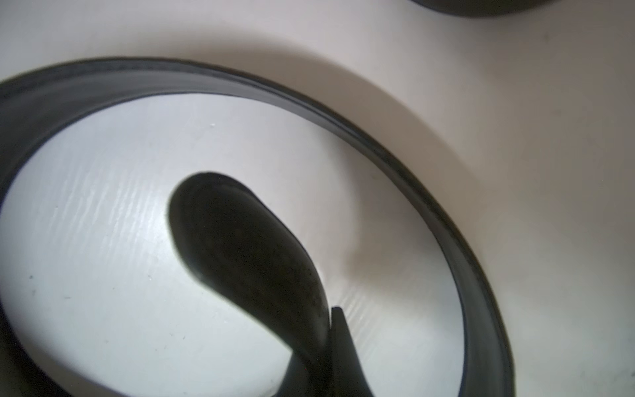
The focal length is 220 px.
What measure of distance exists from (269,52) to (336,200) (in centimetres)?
7.5

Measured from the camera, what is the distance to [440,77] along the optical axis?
11.1cm

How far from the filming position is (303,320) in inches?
2.93

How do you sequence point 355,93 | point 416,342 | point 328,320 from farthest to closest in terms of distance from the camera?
point 416,342 → point 355,93 → point 328,320

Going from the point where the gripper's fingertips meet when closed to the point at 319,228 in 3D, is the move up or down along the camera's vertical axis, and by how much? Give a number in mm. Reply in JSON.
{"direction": "up", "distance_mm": 34}

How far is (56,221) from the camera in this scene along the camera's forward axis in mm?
117

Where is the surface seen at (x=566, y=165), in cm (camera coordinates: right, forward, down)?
(13.5, 12.1, -1.6)

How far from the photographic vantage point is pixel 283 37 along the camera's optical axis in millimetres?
104

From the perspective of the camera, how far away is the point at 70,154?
111 millimetres

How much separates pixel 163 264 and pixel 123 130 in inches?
2.64

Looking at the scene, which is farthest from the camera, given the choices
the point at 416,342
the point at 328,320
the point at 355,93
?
the point at 416,342

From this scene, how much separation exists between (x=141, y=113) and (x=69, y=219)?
67mm

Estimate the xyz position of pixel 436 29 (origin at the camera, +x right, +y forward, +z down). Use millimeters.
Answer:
(57, 107, -75)

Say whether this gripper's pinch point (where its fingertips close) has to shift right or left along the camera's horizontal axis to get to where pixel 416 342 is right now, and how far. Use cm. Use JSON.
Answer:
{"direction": "right", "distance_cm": 5.9}

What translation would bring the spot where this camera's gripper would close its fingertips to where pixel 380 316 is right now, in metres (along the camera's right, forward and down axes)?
(0.036, 0.039, 0.017)

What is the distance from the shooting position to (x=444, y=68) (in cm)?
11.1

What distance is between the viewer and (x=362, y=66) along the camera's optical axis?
10.8cm

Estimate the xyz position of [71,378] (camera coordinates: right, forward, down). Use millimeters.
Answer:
(-148, 133, 102)

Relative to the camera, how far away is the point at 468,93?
0.372 ft

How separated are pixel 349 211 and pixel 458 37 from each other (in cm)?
9.6

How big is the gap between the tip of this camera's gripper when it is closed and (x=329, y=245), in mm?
39

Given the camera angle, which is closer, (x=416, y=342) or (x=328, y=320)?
(x=328, y=320)

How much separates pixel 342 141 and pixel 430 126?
0.047 metres

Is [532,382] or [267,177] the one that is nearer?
[267,177]

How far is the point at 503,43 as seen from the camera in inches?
4.30

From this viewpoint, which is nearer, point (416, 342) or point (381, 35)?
point (381, 35)

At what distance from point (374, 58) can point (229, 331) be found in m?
0.160
